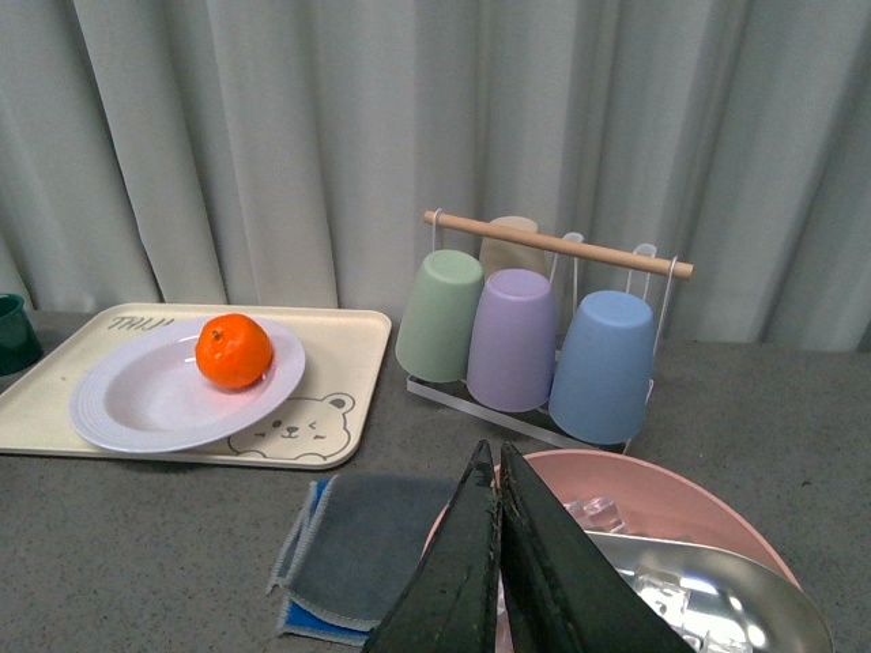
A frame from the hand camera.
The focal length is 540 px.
Q: Which should a helper touch first if told to work through the objects from left to right in this photo, the orange at (234, 347) or the silver scoop at (742, 599)?
A: the orange
Q: Would turning the camera left reduce the error in centring the silver scoop at (742, 599)?
A: no
